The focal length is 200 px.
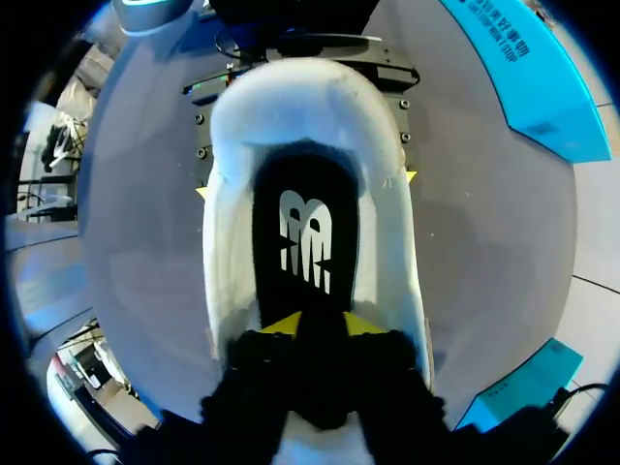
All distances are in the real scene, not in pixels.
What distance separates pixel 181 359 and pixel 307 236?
0.719 feet

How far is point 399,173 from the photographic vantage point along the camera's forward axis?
0.220 ft

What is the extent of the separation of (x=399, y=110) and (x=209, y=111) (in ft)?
0.335

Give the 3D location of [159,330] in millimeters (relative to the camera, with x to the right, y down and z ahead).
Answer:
(-189, 106, 159)

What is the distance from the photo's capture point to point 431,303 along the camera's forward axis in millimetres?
163

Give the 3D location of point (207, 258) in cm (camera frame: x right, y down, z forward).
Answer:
(-4.3, 0.7, 6.7)

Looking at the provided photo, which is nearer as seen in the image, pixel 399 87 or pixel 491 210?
pixel 399 87

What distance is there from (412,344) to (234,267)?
0.085 metres

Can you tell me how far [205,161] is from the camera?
8.8 cm

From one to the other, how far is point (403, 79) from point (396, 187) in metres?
0.066

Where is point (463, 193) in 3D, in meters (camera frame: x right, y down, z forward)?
(0.128, -0.041, 0.152)

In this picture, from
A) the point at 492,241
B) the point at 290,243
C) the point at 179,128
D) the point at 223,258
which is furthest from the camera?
the point at 492,241

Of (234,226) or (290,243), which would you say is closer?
(234,226)

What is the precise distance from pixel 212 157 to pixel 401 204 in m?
0.092

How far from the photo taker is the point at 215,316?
68 millimetres

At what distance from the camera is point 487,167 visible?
5.89 inches

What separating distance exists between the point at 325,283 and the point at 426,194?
0.111 meters

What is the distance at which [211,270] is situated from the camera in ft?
0.223

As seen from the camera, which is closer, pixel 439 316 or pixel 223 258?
pixel 223 258

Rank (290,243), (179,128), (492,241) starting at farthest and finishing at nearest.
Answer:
(492,241), (179,128), (290,243)

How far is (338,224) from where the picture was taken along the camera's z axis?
11.0 cm

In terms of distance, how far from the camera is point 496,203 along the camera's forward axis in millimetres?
154

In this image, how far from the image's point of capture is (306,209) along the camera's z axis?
10.9cm
